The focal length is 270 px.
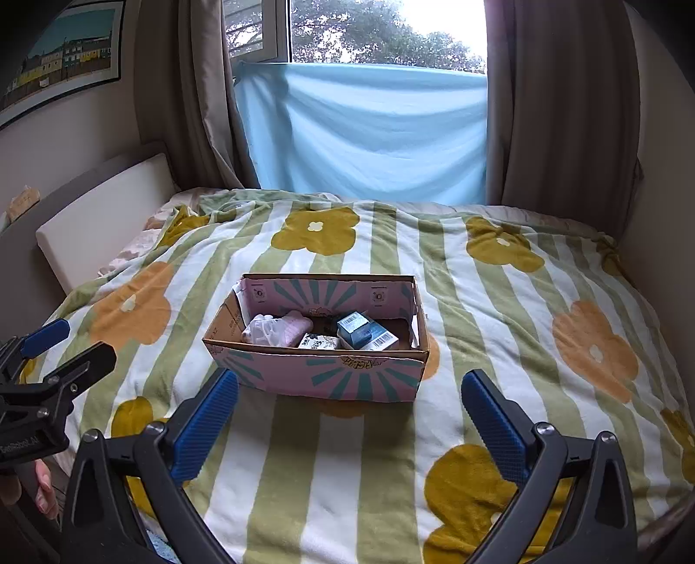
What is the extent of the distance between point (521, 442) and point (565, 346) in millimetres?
511

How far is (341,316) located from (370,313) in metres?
0.053

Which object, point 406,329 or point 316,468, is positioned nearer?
point 316,468

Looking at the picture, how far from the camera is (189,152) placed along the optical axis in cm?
94.7

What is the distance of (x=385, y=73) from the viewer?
76.9 cm

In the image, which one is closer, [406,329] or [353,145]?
[406,329]

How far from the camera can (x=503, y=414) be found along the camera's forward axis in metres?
0.077

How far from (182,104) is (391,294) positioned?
1.218m

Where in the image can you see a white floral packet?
[319,342]

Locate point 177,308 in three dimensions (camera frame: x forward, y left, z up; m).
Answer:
(0.505, 0.375, -0.026)

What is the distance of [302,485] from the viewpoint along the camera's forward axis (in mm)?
291

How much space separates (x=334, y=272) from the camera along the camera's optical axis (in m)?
0.590

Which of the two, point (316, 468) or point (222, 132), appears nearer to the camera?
point (316, 468)

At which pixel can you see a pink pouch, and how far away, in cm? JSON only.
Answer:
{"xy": [295, 329], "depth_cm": 44.9}

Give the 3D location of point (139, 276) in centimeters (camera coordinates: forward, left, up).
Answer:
(53.3, 53.5, 5.3)

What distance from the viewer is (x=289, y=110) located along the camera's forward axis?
92.8 cm

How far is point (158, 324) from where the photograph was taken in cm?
47.7

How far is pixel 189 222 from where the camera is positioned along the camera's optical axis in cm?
73.6

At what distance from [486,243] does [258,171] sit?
1.033m
